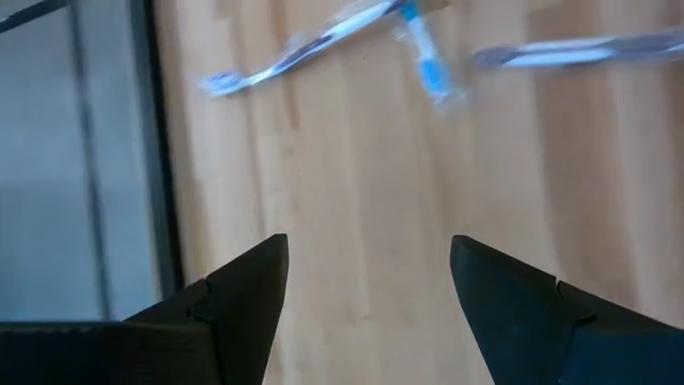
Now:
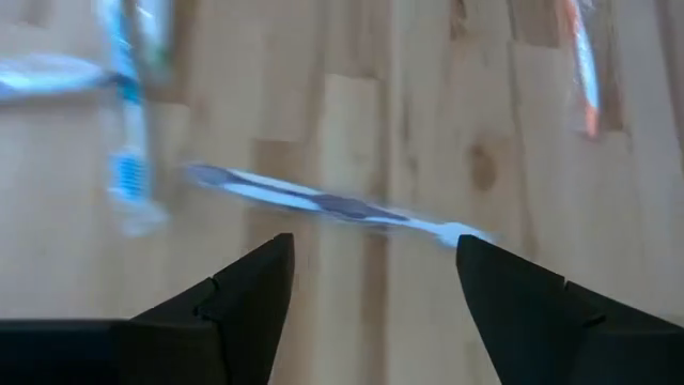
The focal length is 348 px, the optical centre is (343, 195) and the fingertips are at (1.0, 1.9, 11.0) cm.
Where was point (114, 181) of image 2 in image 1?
[425, 80]
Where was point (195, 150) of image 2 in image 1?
[473, 40]
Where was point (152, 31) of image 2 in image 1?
out of view
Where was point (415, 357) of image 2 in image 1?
out of view
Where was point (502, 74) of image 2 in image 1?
out of view
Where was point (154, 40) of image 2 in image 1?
out of view
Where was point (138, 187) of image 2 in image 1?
[439, 81]
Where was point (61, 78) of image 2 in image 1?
[365, 15]
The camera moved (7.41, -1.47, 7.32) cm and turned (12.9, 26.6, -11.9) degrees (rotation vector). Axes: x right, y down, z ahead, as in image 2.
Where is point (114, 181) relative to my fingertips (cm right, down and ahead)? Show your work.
Same point in image 1: (425, 80)
Lens distortion: small
Without the rotation = (425, 80) rotated by (-12.9, -26.6, 11.9) degrees = (274, 165)
Disparity in x = 274 - 114 = 160 px
Pixels from centre = 274 - 343 = -69 px
Depth = (focal length * move right - pixels from centre * move ahead) / disparity = (348 * 7.41 - (-69) * 7.32) / 160 = (2578.68 - (-505.08)) / 160 = 3083.76 / 160 = 19.3 cm
Right of the camera ≈ -12.9 cm
Down from the camera ≈ -0.8 cm
Offset = (right, down, depth) - fingertips = (-12.9, -0.8, 19.3) - (1.0, 1.9, 11.0) = (-13.9, -2.7, 8.3) cm
Is that point where the fingertips would close? no
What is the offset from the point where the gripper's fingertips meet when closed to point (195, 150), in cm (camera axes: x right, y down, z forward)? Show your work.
Same point in image 1: (473, 40)
Lens distortion: small
Without the rotation = (473, 40) rotated by (-12.9, -26.6, 11.9) degrees = (321, 145)
Disparity in x = 321 - 195 = 126 px
Pixels from centre = 321 - 343 = -22 px
Depth = (focal length * move right - pixels from centre * move ahead) / disparity = (348 * 7.41 - (-22) * 7.32) / 126 = (2578.68 - (-161.04)) / 126 = 2739.72 / 126 = 21.7 cm
Right of the camera ≈ -9.4 cm
Down from the camera ≈ -2.9 cm
Offset = (right, down, depth) - fingertips = (-9.4, -2.9, 21.7) - (1.0, 1.9, 11.0) = (-10.4, -4.8, 10.7) cm
Is that point where the fingertips would close? no
